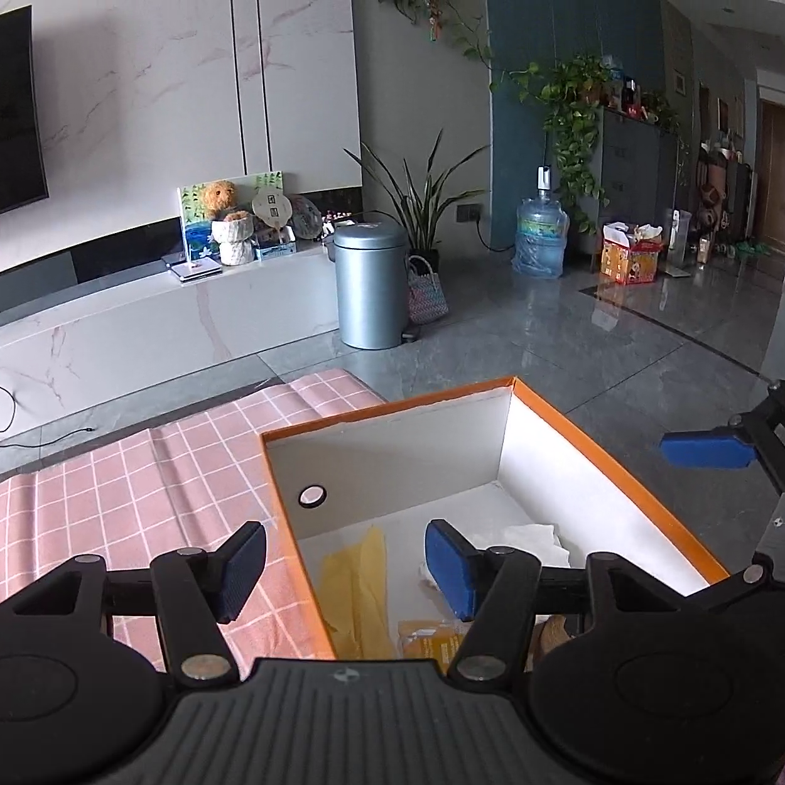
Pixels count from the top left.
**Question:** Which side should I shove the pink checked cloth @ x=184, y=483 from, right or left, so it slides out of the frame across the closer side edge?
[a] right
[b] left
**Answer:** a

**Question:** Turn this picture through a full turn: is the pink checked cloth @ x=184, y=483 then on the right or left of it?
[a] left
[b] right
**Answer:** a

